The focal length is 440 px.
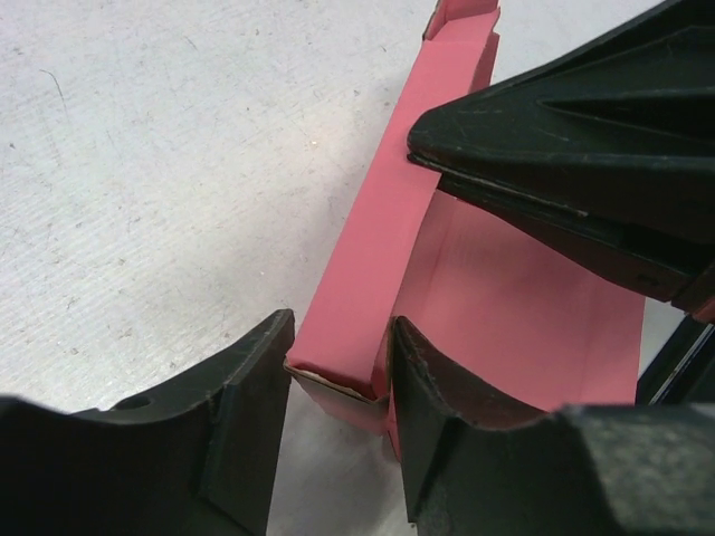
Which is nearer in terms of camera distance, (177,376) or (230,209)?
(177,376)

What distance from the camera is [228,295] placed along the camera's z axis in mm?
188

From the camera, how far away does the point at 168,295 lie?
0.18 meters

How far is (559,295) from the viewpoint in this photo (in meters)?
0.22

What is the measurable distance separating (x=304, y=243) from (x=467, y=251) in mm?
80

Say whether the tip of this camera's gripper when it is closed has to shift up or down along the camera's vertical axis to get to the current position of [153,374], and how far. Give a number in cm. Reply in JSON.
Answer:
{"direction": "down", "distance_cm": 2.3}

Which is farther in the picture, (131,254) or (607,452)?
(131,254)

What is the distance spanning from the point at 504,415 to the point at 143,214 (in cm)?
17.7

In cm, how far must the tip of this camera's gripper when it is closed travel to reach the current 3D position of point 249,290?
5.8

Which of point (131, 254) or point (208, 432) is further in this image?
point (131, 254)

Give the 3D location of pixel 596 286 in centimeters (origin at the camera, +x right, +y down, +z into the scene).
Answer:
(12.3, 0.7, 22.2)

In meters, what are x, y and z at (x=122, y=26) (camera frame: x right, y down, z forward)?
(-0.120, -0.127, 0.224)

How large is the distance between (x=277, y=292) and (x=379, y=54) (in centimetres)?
15.3

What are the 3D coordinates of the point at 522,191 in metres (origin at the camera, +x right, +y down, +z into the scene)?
(0.045, -0.022, 0.117)

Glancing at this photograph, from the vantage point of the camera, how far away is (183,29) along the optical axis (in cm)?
23.0

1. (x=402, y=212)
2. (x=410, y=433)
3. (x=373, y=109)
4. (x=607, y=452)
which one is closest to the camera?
(x=607, y=452)

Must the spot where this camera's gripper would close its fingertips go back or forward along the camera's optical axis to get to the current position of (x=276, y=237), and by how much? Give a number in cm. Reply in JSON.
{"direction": "forward", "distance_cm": 5.1}

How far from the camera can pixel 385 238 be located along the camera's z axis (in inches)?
4.69

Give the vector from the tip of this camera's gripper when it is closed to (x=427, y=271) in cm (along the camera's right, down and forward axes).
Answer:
(3.9, -1.8, 5.9)

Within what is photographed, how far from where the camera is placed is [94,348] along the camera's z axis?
0.17m

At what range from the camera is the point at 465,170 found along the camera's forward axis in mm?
121

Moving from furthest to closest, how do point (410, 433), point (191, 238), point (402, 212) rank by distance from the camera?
1. point (191, 238)
2. point (402, 212)
3. point (410, 433)

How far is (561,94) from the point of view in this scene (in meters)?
0.12

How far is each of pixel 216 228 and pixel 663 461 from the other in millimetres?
189

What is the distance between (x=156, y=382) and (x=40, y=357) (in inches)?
1.74

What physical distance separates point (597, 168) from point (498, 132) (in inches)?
1.07

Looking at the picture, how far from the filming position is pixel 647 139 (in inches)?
3.97
